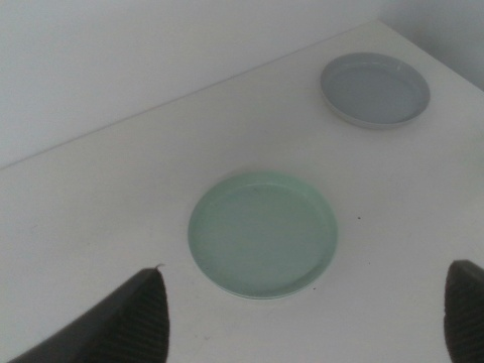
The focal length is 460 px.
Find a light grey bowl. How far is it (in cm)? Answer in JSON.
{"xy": [374, 87], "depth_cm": 77.2}
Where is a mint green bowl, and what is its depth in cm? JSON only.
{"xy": [262, 232], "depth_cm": 58.1}
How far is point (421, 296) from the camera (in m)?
0.54
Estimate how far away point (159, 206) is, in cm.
60.3
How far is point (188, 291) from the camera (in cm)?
53.0
